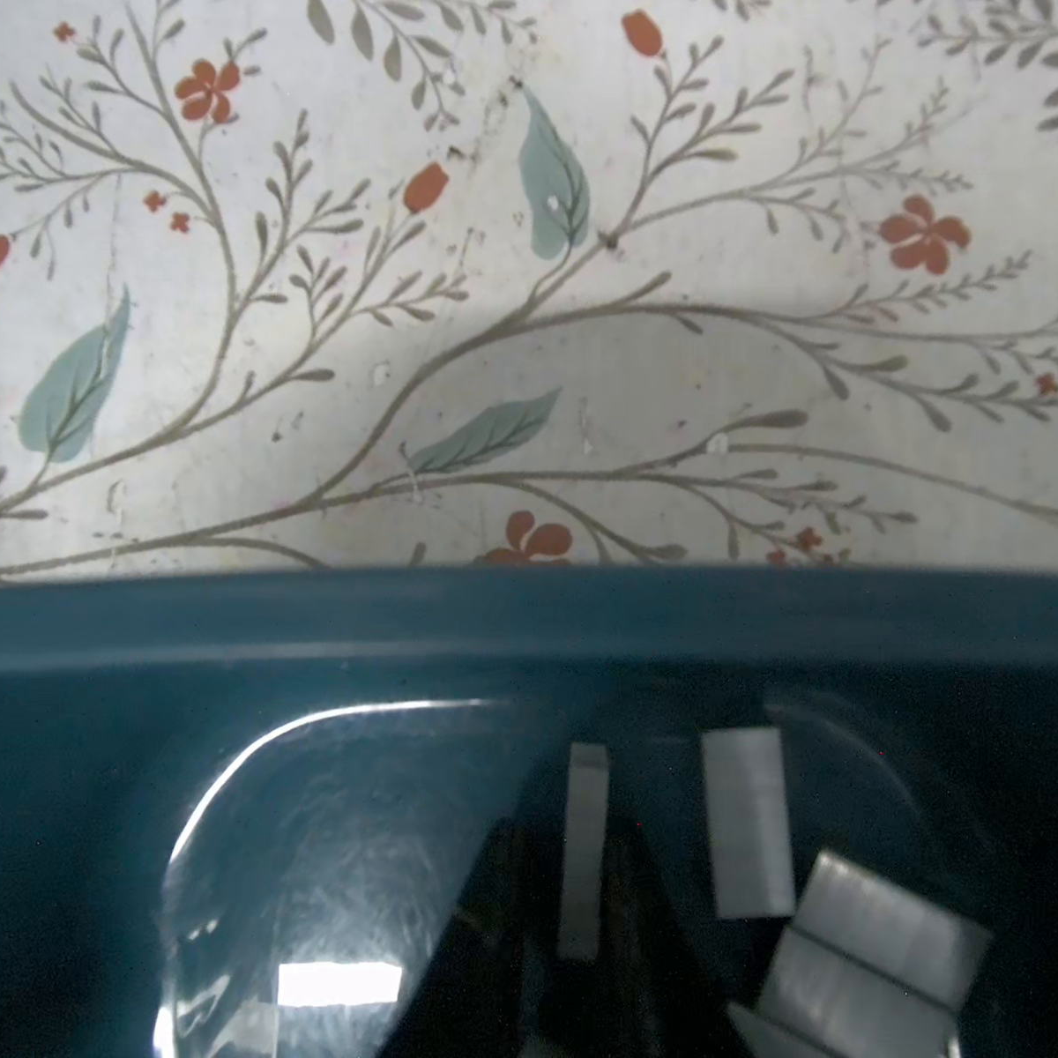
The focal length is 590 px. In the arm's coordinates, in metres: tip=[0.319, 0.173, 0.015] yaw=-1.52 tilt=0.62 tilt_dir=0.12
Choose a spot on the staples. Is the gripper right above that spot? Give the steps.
Staples: pixel (748, 825)
Spot straight below the gripper: (557, 853)
Error right in the image ≈ 0.029 m
Error up in the image ≈ 0.005 m
Image right, in the arm's axes = (cos(yaw), sin(yaw)) = (cos(-1.52), sin(-1.52)) = (0.051, -0.999)
Image up, in the arm's axes = (-sin(yaw), cos(yaw)) = (0.999, 0.051)
Move = error right × image right + error up × image up = 0.029 × (0.051, -0.999) + 0.005 × (0.999, 0.051) = (0.006, -0.029) m
Goal = tip + move = (0.319, 0.173) + (0.006, -0.029) = (0.325, 0.144) m
Distance to move = √(0.006² + (-0.029)²) = 0.030 m
Lined up (within 0.02 m)? 0.030 ≥ 0.02, so no
